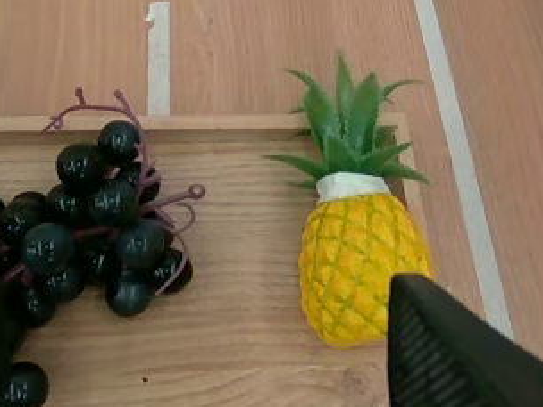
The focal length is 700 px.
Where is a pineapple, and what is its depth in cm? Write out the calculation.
Position in the image: (363, 240)
Opposite edges: (334, 98), (375, 339)
Span in pixels = sqrt((375 - 334)^2 + (339 - 98)^2) = 244 px
True span: about 10.8 cm
Depth = focal length * true span / span in pixels = 700 * 10.8 / 244 = 31.0 cm
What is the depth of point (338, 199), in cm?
30.0
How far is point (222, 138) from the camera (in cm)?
35.8
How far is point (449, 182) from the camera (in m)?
0.37
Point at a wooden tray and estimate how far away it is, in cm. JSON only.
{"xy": [220, 377], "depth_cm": 30.6}
